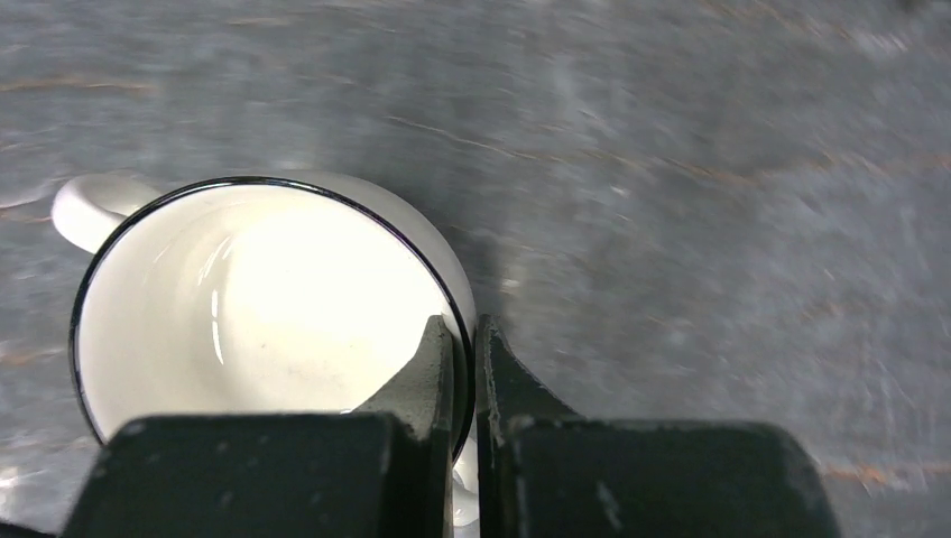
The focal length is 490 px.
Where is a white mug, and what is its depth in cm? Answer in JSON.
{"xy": [266, 286], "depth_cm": 16.0}
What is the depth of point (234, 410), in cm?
16.2
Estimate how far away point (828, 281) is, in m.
0.192
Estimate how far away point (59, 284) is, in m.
0.178
